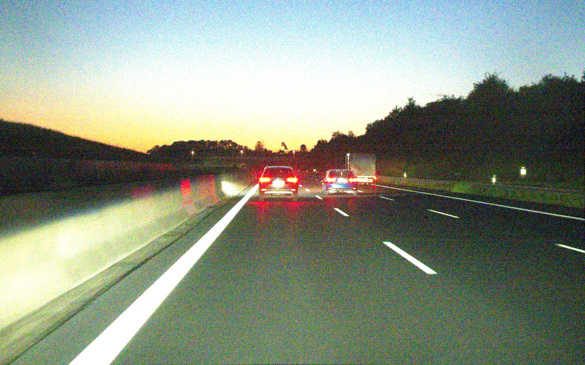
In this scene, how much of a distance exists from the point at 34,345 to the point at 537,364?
4.27 meters

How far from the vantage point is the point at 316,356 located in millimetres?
8555

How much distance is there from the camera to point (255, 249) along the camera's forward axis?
18955 mm

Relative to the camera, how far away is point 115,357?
8343 mm

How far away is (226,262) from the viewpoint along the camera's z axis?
16597 mm

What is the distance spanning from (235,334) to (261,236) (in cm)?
1292

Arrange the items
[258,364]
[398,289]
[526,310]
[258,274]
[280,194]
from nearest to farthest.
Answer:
[258,364] < [526,310] < [398,289] < [258,274] < [280,194]

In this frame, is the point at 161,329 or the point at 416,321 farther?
the point at 416,321

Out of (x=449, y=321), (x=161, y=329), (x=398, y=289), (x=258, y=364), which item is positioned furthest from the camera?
(x=398, y=289)

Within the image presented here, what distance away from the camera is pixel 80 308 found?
11.4m

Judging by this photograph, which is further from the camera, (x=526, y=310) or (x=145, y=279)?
(x=145, y=279)

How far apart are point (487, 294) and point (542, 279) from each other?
88.1 inches

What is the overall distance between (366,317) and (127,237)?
25.6ft

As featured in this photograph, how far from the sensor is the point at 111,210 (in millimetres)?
16450

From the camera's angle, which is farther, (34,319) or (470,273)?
(470,273)

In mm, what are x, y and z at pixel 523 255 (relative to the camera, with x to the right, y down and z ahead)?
(4182, 1357, 18715)

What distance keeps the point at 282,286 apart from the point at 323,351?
471cm

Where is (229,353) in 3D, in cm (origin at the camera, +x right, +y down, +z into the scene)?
(-50, 144, 865)

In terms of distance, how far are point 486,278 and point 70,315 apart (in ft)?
20.4

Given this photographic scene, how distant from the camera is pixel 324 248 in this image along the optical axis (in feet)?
64.4

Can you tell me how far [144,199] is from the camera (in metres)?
20.2

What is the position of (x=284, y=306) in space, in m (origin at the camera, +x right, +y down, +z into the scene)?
(-0.07, 1.39, 11.50)

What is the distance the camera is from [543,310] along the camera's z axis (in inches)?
446
